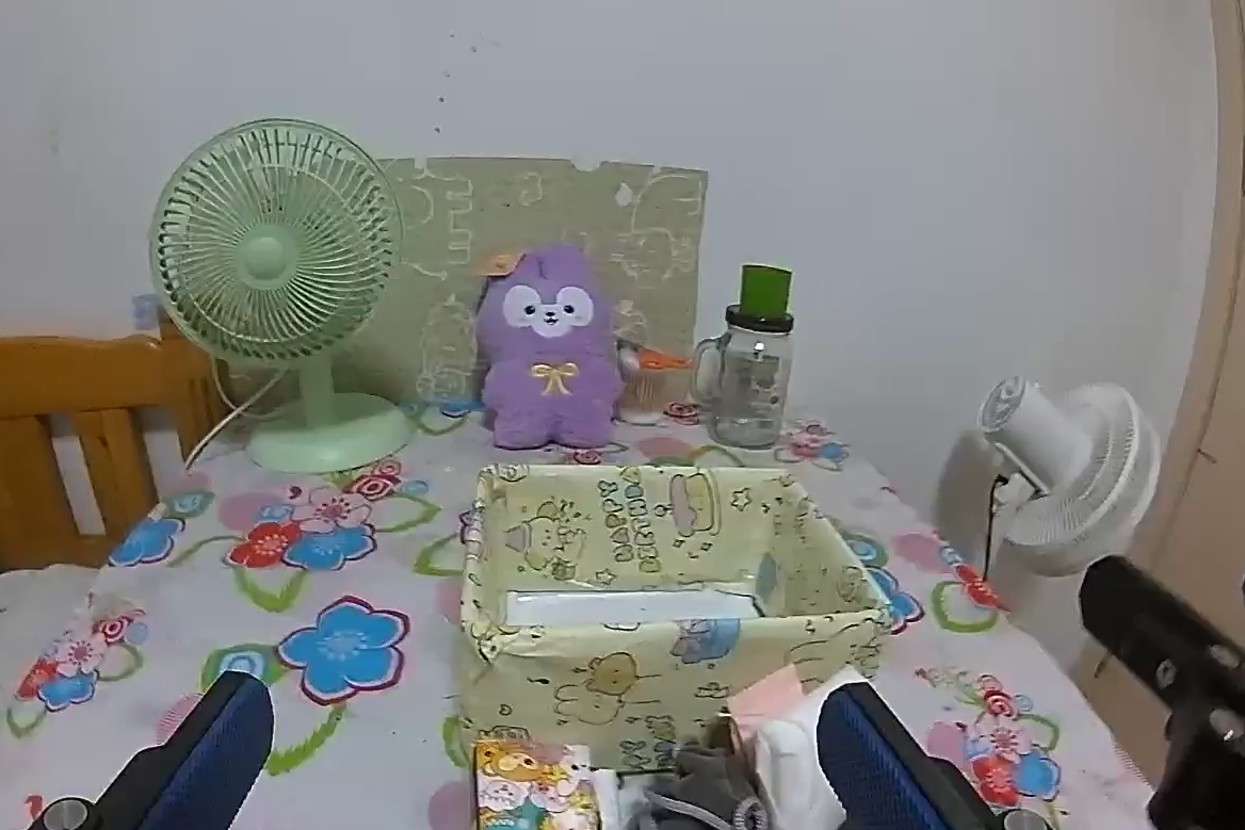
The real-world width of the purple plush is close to 13.2 cm.
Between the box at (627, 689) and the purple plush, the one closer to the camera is the box.
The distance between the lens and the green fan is 44.8 cm.
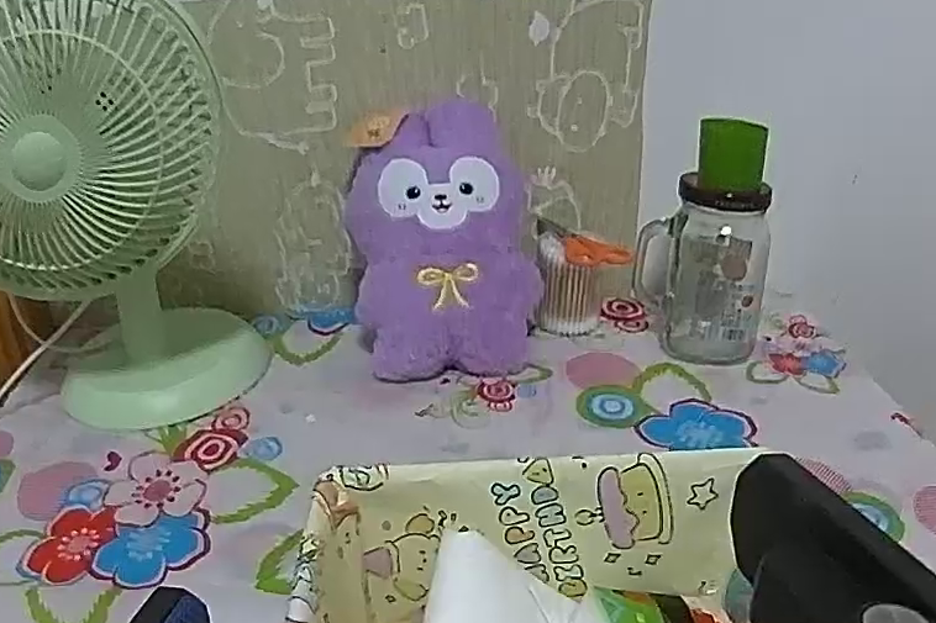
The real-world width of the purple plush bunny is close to 11.9 cm.
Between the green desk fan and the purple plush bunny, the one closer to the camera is the green desk fan.
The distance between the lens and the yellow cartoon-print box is 31.9 cm.
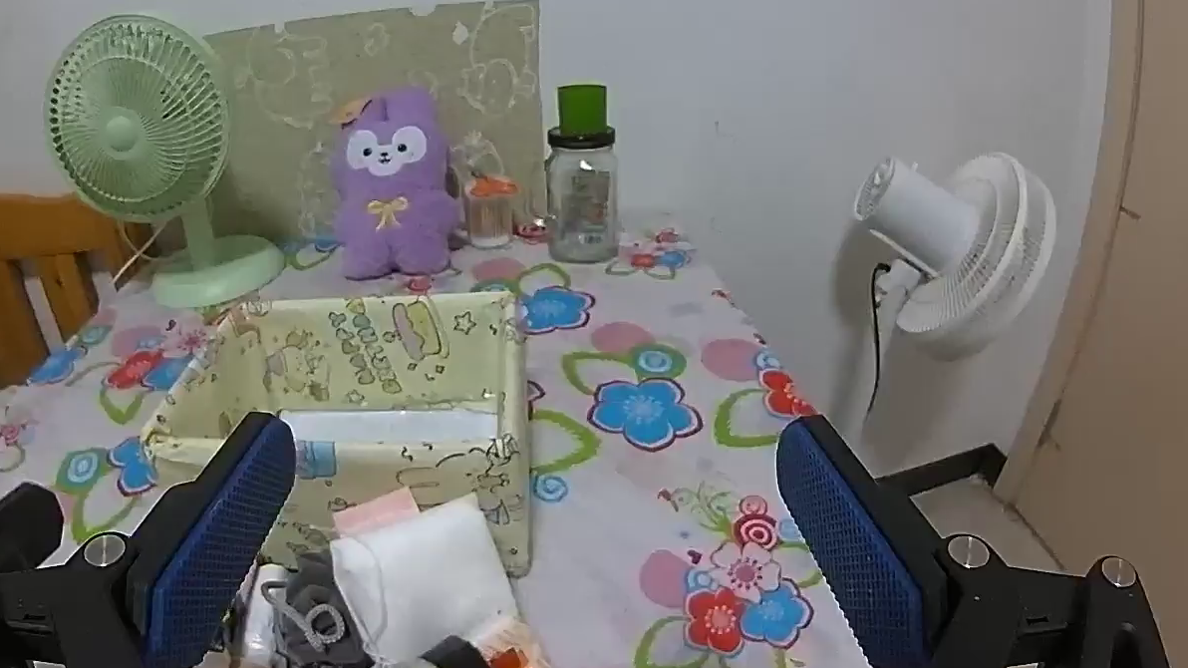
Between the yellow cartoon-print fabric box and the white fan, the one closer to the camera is the yellow cartoon-print fabric box.
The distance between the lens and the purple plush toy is 63.6 cm.
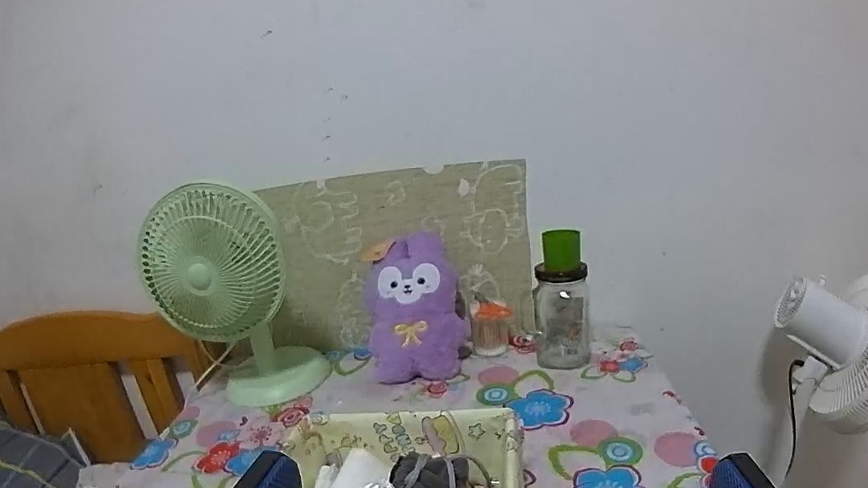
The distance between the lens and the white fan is 62.6 cm.
